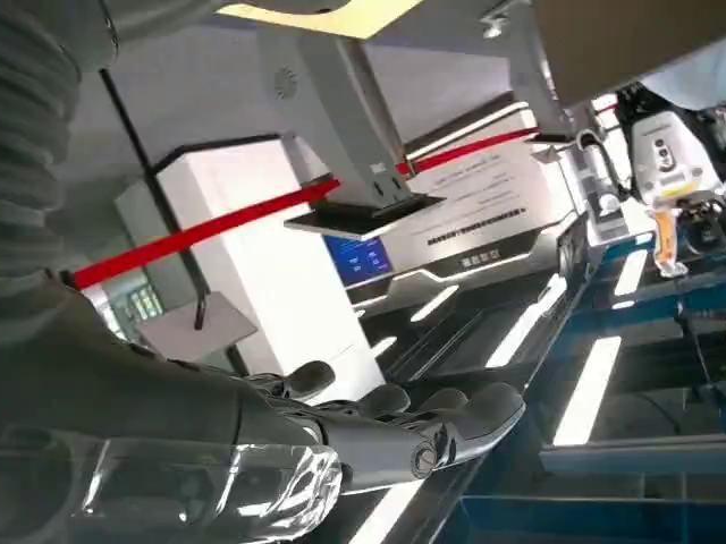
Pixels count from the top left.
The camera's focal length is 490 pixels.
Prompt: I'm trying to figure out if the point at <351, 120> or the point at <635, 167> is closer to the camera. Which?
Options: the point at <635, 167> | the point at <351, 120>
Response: the point at <351, 120>

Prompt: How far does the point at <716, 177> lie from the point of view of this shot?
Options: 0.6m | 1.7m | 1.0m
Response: 1.7m

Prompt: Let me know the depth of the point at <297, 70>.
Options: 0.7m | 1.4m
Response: 1.4m

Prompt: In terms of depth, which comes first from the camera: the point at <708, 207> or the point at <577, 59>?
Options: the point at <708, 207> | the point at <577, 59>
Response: the point at <577, 59>

